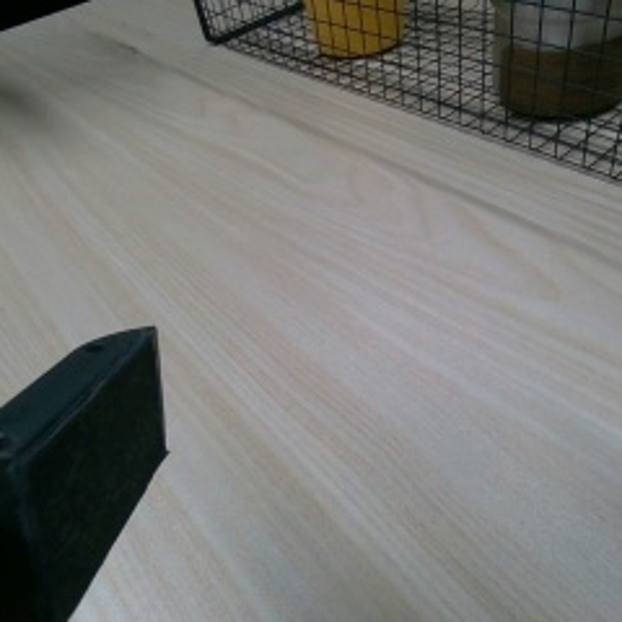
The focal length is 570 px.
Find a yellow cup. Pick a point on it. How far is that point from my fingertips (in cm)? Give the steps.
Where the fingertips would meet: at (391, 343), depth ≈ 11.2 cm
Yellow cup: at (353, 32), depth ≈ 34.8 cm
Forward = object depth − fingertip depth = 34.8 − 11.2 = 23.6 cm
Right of the fingertips ≈ -0.4 cm
Down from the fingertips ≈ -17.9 cm
Straight-line distance = √(forward² + right² + down²) = √(23.6² + (-0.4)² + (-17.9)²) = 29.6 cm
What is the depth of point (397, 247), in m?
0.220
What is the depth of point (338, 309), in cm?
20.0
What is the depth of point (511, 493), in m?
0.144
